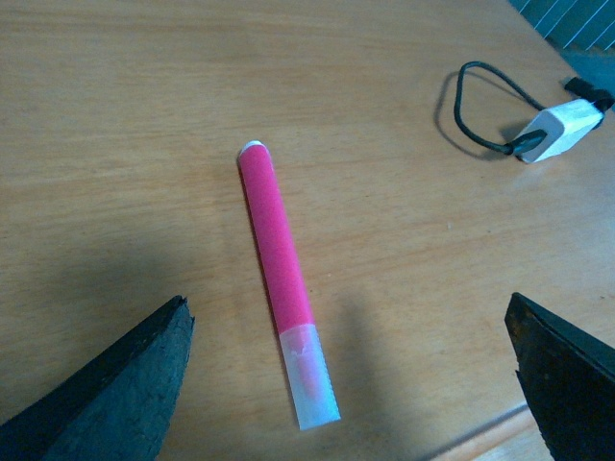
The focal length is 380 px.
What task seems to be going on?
The gripper seems to be about to pick up the stick-like object on the table.
Can you tell me whether the spot at column 144, row 77 or the spot at column 508, row 152 is closer to the camera?
the spot at column 144, row 77
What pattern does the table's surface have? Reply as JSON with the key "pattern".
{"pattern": "wood grain"}
Is the spot at column 461, row 282 further away from the camera than the marker at column 286, row 284? Answer yes or no.
yes
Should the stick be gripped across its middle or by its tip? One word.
Middle
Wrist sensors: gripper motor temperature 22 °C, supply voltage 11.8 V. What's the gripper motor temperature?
22 °C
